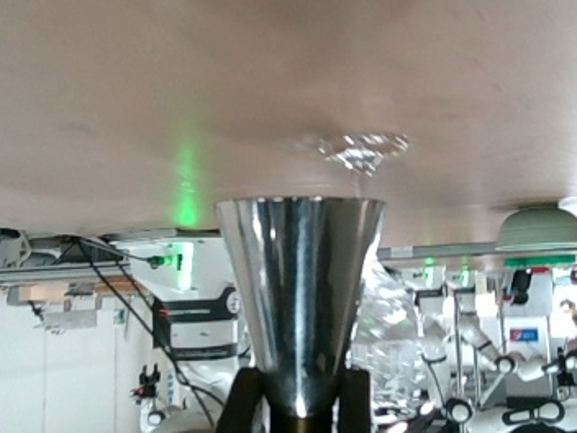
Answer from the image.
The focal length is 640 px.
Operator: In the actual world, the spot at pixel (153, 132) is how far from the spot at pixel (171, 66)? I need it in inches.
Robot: 5.0 inches.
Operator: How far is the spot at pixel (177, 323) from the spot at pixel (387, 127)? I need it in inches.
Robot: 28.8 inches.
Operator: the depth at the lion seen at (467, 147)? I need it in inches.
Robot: I don't see any lion in this image.
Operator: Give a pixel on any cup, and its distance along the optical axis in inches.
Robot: (300, 281), 5.3 inches
